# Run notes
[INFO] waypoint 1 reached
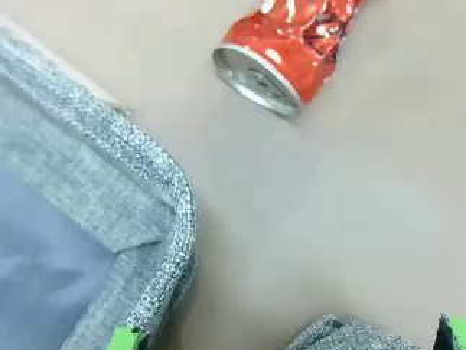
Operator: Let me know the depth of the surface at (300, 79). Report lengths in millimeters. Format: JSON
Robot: {"result_mm": 230}
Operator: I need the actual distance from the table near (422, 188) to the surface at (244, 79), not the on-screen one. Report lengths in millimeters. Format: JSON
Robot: {"result_mm": 111}
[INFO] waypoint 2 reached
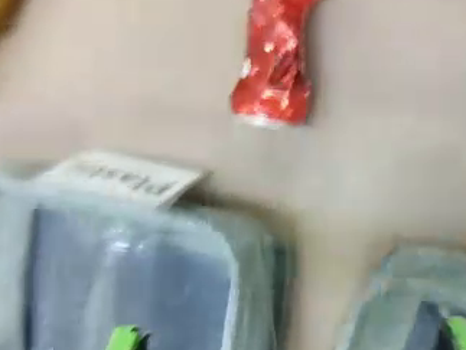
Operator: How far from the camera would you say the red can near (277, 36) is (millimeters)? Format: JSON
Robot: {"result_mm": 335}
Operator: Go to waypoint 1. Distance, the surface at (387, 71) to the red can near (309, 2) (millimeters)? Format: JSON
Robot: {"result_mm": 68}
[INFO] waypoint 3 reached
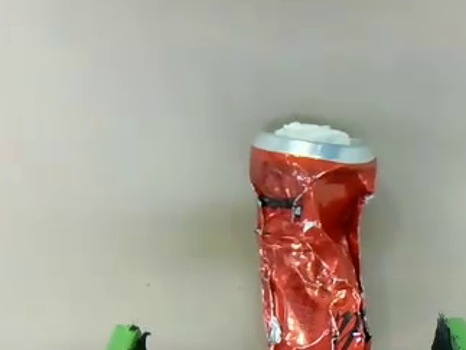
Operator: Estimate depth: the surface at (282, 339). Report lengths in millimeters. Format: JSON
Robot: {"result_mm": 219}
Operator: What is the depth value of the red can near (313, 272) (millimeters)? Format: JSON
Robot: {"result_mm": 211}
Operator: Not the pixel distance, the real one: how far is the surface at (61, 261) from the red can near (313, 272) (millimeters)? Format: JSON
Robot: {"result_mm": 129}
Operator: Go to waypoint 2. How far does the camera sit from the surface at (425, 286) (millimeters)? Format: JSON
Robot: {"result_mm": 262}
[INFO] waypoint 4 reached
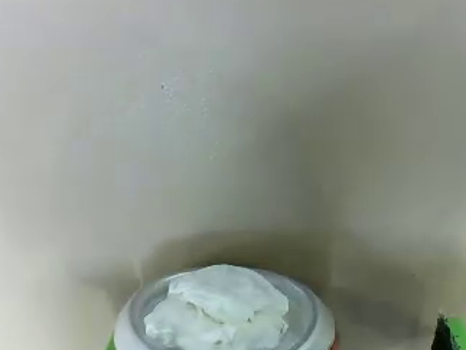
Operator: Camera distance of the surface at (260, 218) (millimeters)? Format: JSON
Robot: {"result_mm": 134}
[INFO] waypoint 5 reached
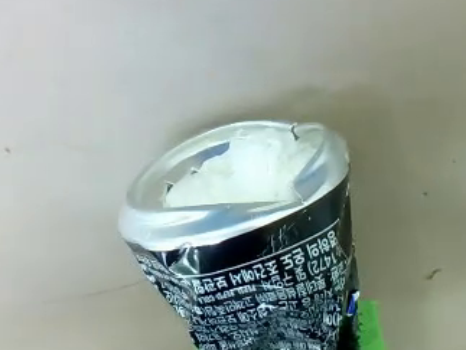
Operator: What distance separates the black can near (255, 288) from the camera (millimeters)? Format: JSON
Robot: {"result_mm": 100}
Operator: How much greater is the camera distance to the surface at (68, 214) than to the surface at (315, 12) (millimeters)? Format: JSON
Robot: {"result_mm": 34}
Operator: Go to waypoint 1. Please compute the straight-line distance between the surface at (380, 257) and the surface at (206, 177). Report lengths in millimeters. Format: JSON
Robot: {"result_mm": 98}
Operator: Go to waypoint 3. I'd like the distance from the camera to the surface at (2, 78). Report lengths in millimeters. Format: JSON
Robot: {"result_mm": 241}
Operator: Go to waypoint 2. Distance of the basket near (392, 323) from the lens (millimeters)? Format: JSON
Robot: {"result_mm": 339}
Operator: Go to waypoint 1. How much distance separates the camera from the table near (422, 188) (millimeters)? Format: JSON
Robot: {"result_mm": 269}
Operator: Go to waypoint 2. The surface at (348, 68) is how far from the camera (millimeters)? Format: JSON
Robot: {"result_mm": 357}
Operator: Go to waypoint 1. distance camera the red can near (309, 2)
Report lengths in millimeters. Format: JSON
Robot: {"result_mm": 240}
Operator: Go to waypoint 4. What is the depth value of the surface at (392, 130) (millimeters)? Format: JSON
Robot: {"result_mm": 123}
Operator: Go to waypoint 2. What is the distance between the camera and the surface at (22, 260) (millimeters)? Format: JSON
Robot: {"result_mm": 469}
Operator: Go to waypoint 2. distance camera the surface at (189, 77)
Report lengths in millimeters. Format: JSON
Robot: {"result_mm": 406}
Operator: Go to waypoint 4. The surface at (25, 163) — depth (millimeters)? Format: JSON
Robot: {"result_mm": 133}
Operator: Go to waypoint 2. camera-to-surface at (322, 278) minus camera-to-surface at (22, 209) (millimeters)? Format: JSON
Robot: {"result_mm": -94}
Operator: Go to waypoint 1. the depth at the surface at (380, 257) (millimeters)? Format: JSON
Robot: {"result_mm": 262}
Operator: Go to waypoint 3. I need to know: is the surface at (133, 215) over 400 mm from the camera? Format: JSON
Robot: {"result": false}
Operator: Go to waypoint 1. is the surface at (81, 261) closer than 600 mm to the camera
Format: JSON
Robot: {"result": true}
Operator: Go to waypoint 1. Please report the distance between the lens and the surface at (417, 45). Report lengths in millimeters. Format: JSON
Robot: {"result_mm": 283}
